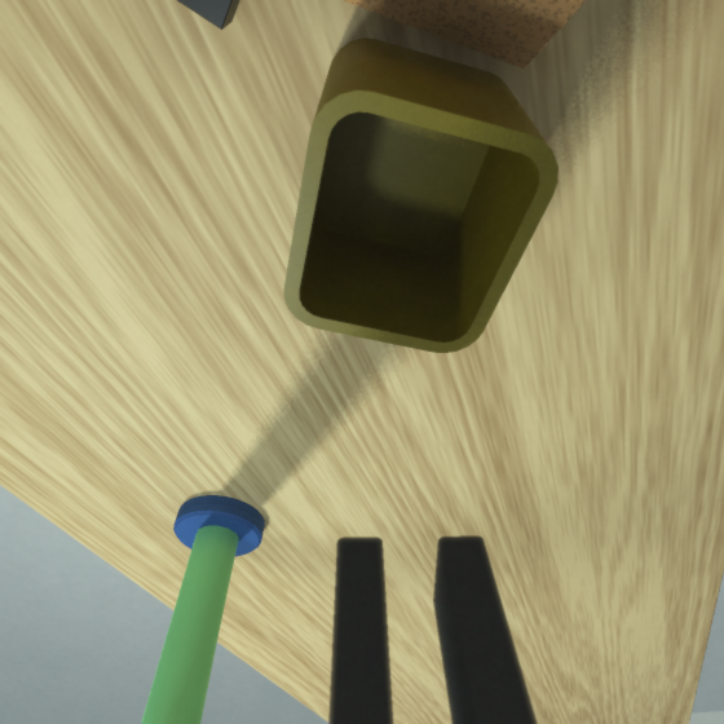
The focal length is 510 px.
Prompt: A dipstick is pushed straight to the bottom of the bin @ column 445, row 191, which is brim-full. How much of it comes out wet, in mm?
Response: Roughly 86 mm

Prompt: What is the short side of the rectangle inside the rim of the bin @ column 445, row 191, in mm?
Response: Roughly 83 mm

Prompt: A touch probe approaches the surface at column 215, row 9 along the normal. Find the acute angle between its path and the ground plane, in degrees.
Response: Roughly 90°

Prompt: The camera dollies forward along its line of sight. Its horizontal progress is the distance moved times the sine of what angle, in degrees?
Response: Roughly 42°

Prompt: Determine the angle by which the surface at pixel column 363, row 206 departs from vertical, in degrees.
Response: Roughly 90°

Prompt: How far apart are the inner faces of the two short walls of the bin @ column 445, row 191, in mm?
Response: Roughly 94 mm

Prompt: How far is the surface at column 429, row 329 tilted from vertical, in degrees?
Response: Roughly 0°

